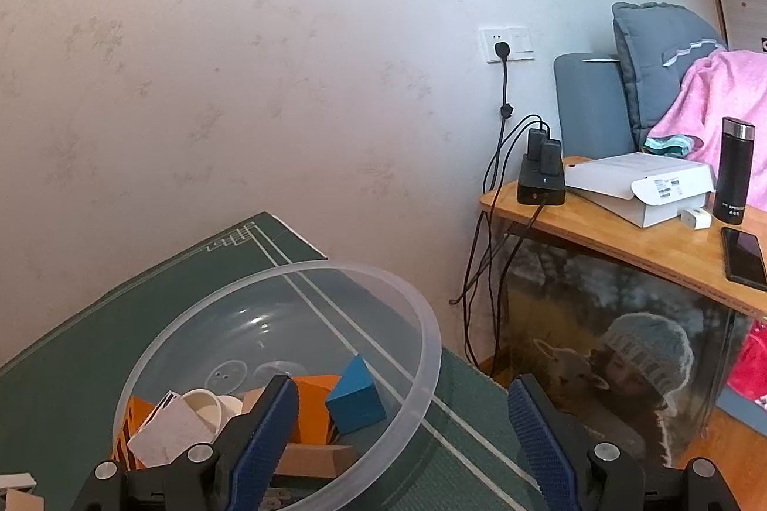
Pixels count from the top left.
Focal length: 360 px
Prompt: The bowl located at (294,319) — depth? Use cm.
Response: 28.4 cm

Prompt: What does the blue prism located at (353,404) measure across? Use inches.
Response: 1.1 in

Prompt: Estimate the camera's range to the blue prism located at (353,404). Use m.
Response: 0.176 m

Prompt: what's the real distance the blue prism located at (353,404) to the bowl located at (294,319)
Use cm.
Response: 13.0 cm

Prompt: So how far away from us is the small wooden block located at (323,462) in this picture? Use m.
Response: 0.143 m

